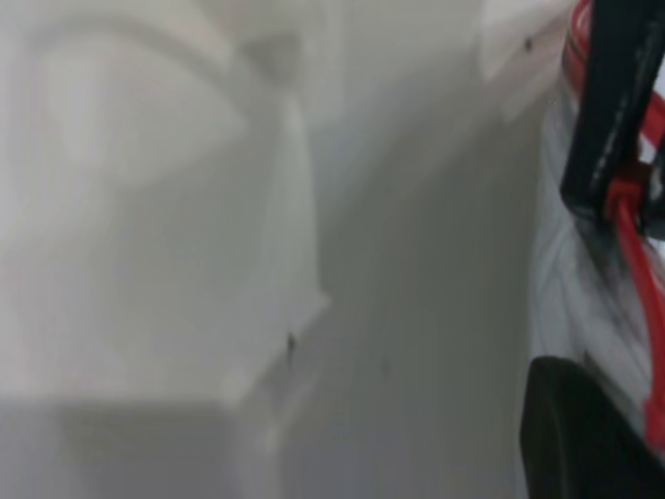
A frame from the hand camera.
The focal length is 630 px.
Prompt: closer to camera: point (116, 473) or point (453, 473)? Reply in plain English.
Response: Comparing how far point (116, 473) and point (453, 473) are from the camera, the nearer is point (116, 473).

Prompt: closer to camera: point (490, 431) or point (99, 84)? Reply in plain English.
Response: Comparing how far point (490, 431) and point (99, 84) are from the camera, the nearer is point (99, 84).

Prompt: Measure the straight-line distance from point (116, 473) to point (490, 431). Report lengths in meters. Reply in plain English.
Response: The vector from point (116, 473) to point (490, 431) has a length of 0.119m.

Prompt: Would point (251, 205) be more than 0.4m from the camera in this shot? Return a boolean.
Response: False

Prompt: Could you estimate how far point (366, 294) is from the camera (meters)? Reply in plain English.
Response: The distance between the lens and point (366, 294) is 0.208m.

